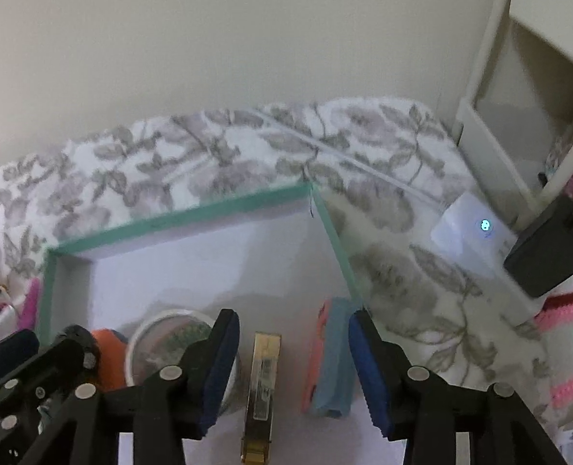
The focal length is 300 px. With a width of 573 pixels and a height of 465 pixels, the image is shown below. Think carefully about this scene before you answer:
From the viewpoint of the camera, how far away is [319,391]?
13.3 cm

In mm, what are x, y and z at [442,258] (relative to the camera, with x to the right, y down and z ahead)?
(126, 20, 218)

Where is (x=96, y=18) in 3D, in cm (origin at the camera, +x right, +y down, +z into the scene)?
(-22.0, -24.9, 22.4)

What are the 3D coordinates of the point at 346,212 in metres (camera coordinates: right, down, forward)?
(0.050, -0.016, 0.243)

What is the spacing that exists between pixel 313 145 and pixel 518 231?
259mm

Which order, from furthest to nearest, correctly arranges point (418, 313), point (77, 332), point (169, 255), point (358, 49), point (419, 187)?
point (358, 49)
point (419, 187)
point (169, 255)
point (418, 313)
point (77, 332)

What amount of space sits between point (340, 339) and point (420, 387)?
8.5 centimetres

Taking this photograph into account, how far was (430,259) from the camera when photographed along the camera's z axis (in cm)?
21.7

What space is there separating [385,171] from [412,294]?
126 millimetres

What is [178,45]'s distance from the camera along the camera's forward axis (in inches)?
10.93

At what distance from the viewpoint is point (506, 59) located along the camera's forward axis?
0.298 meters

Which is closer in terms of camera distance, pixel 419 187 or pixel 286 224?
pixel 286 224

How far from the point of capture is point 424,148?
292 mm

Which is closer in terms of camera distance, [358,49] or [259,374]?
[259,374]

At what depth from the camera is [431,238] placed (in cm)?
22.9

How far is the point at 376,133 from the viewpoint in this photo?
0.996 ft

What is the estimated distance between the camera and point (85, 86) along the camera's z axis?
0.943 feet

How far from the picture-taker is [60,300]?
19.0 cm

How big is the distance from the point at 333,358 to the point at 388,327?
67mm

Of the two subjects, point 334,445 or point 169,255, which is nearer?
point 334,445

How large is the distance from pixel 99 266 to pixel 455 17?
479 mm

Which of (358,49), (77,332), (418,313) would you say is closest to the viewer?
(77,332)

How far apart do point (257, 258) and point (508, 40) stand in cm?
45.7
